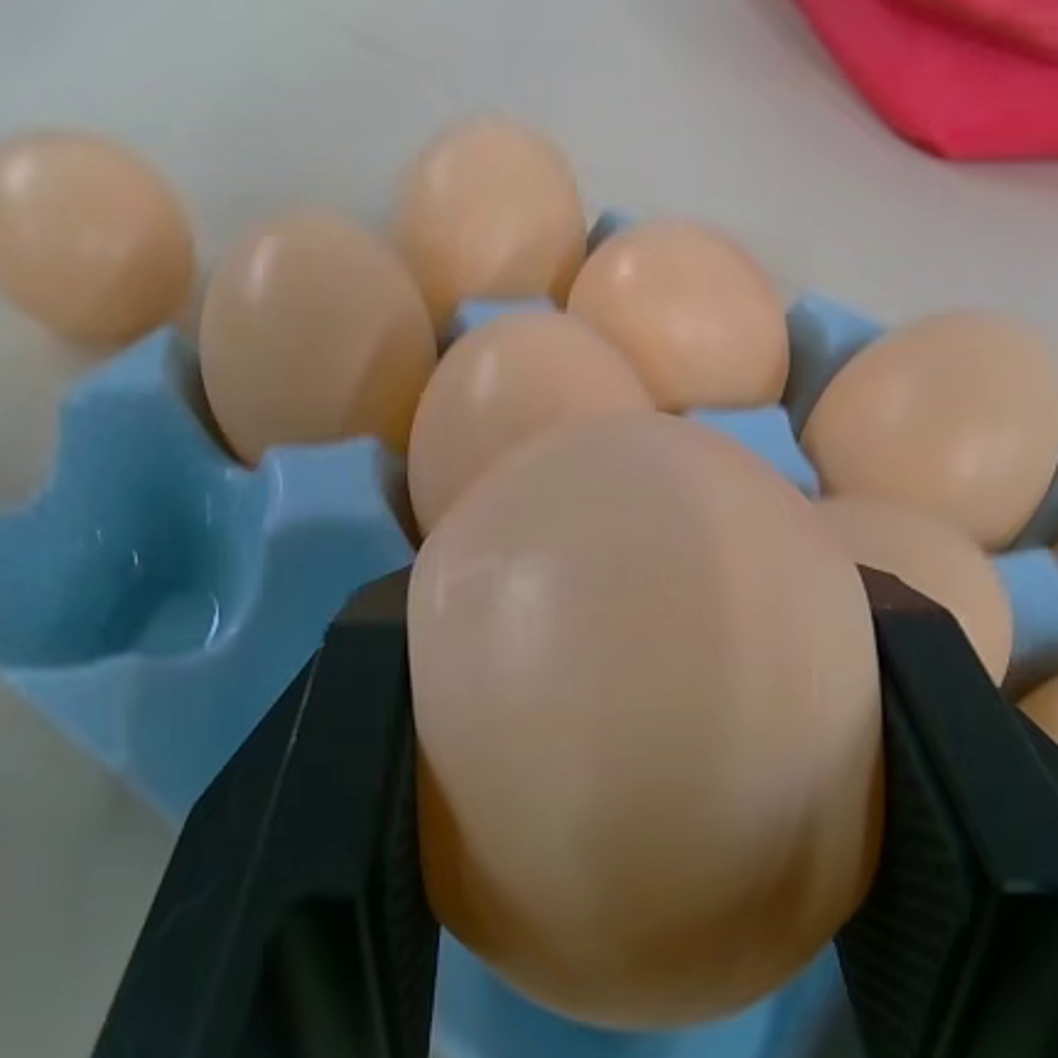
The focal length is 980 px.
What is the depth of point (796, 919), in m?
0.065
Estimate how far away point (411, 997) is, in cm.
6.4
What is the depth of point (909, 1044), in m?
0.064
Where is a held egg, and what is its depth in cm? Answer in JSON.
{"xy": [639, 708], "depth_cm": 6.3}
